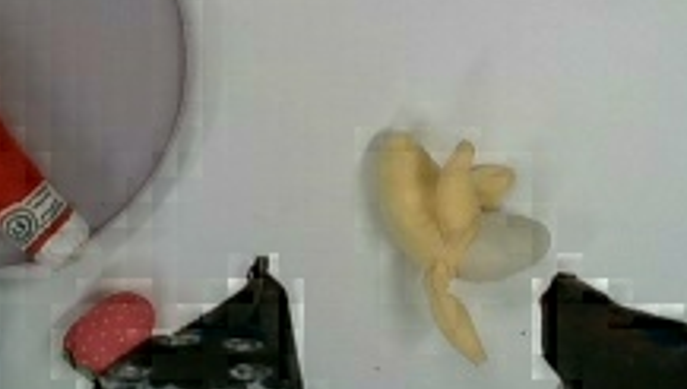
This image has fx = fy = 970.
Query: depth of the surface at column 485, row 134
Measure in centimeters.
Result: 58.7
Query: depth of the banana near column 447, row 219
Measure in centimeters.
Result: 56.1
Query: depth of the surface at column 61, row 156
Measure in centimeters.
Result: 55.0
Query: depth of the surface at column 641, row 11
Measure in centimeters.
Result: 59.8
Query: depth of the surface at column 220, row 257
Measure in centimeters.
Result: 57.2
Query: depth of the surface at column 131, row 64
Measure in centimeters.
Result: 55.7
